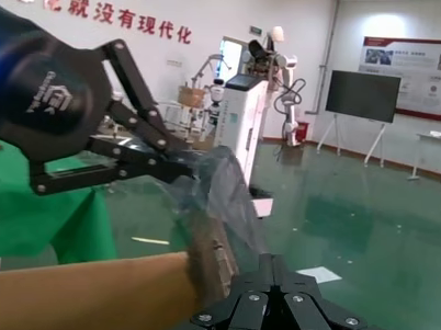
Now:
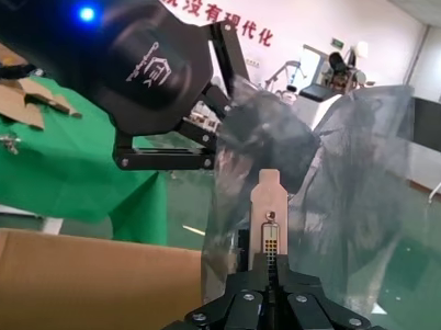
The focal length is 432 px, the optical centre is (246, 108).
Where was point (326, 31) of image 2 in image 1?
[242, 20]
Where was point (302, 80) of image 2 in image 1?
[227, 72]
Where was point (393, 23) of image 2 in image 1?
[305, 3]
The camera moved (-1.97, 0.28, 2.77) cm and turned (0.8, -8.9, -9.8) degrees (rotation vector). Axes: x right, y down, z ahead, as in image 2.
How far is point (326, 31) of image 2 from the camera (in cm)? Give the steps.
Match in image 1: (242, 20)
Lens distortion: small
Without the rotation = (242, 20) rotated by (-0.8, 8.9, 9.8) degrees = (324, 32)
Parallax in x = 324 - 326 = -2 px, too small to triangulate
Depth ≈ 742.2 cm
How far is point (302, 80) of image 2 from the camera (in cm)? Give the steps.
Match in image 1: (227, 72)
Lens distortion: small
Without the rotation = (227, 72) rotated by (-0.8, 8.9, 9.8) degrees = (300, 81)
Parallax in x = 300 - 302 = -2 px, too small to triangulate
Depth ≈ 737.9 cm
